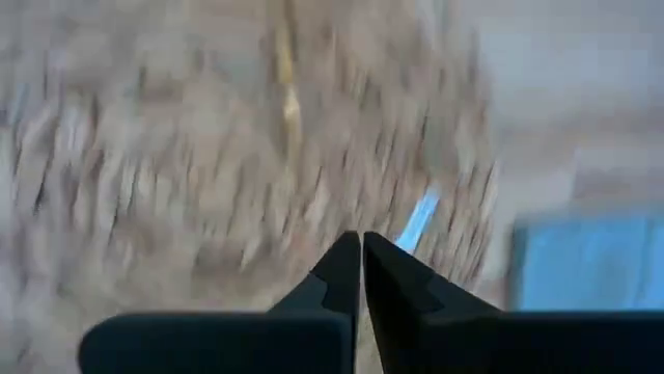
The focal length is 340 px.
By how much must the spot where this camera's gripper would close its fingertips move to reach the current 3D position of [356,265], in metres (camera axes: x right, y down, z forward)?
(-0.005, -0.001, -0.030)

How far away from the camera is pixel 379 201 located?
20.6cm

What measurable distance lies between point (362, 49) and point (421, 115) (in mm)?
54

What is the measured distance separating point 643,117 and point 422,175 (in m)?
0.227

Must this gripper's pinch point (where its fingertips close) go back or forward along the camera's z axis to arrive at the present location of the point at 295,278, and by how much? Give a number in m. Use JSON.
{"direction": "forward", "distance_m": 0.083}

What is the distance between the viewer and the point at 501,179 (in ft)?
0.801

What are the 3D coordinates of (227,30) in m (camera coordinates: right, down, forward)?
(-0.057, -0.084, 0.177)

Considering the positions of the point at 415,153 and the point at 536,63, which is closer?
the point at 415,153

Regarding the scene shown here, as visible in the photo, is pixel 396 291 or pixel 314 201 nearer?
pixel 396 291

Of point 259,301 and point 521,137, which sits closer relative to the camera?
point 259,301

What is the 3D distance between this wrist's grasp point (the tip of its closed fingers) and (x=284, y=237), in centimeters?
8.9

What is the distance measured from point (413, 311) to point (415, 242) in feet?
0.522

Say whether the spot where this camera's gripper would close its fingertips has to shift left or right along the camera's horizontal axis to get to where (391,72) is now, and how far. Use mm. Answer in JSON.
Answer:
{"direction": "right", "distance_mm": 24}

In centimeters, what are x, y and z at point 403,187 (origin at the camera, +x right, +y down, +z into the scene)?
(4.3, -0.2, 21.0)

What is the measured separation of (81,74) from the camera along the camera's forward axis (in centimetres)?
15.8

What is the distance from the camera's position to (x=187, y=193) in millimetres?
175

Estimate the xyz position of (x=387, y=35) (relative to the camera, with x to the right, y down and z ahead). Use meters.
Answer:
(0.032, -0.093, 0.203)

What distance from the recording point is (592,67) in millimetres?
266

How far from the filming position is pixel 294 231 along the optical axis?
19.1cm

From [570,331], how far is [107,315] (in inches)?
7.80

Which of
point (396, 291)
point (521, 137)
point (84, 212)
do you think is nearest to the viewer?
point (396, 291)

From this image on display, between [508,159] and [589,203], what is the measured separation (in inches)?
3.65

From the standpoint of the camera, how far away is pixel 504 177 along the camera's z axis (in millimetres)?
245

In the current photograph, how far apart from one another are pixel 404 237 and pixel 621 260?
0.221 meters

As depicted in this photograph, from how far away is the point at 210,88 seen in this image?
0.175 meters

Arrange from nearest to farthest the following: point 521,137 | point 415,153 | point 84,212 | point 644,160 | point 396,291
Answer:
1. point 396,291
2. point 84,212
3. point 415,153
4. point 521,137
5. point 644,160

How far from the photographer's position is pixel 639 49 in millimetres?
275
